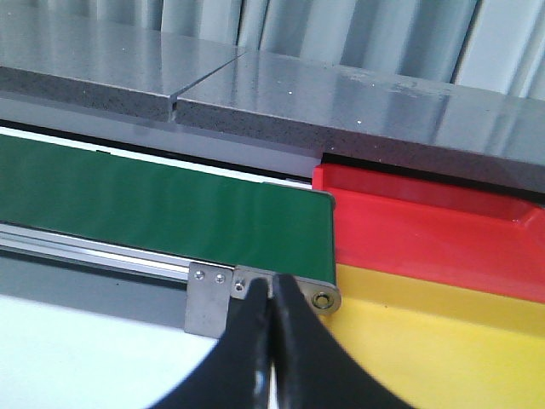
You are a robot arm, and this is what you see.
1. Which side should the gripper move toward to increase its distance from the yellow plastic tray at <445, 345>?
left
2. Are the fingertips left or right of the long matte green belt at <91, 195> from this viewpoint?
right
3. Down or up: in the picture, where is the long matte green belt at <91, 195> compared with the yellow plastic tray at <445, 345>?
up
